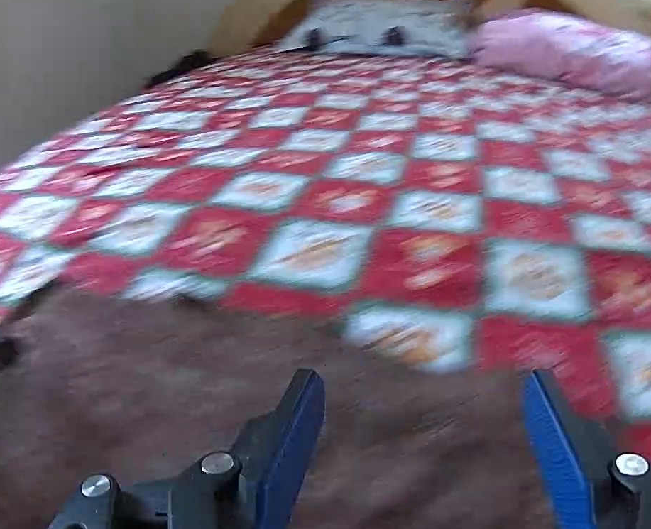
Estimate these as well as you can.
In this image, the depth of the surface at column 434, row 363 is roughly 0.262m.
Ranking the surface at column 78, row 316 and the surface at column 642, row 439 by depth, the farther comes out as the surface at column 78, row 316.
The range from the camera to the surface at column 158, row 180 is 0.511m.
